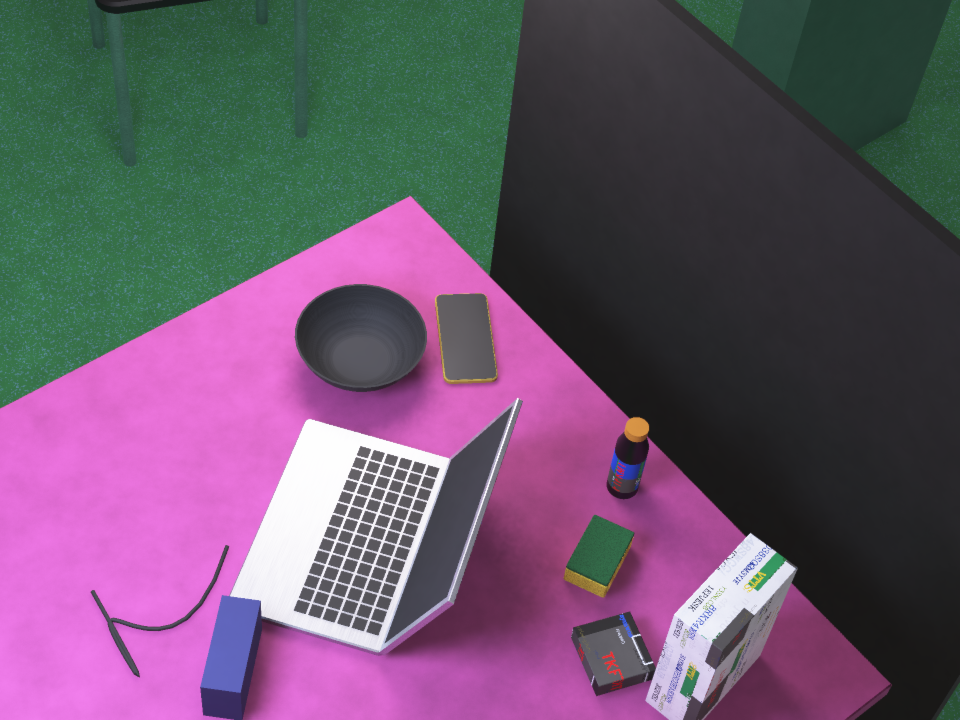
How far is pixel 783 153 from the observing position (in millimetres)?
2199

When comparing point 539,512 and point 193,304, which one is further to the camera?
point 193,304

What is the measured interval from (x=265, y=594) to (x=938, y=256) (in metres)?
0.916

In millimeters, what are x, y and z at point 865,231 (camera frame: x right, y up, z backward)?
(471, 157, -2142)

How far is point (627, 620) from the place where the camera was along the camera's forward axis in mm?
2194

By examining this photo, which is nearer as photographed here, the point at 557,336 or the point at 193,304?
the point at 557,336

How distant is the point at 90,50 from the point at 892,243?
2.411m

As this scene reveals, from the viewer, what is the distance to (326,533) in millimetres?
2253

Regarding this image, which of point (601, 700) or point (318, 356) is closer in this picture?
point (601, 700)

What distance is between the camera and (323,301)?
8.009ft

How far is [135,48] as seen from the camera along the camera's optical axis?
4.018m

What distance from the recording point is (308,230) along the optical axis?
3.722m

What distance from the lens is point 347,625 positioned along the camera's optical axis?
85.62 inches

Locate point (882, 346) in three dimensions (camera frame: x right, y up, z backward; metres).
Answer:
(0.509, 0.017, -2.220)

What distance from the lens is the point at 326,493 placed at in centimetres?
229.2

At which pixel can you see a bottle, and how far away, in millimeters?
[629, 459], 2263 millimeters

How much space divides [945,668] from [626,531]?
1.751 feet

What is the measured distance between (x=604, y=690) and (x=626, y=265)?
0.723m

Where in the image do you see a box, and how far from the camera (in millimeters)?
(720, 631), 1978 millimeters
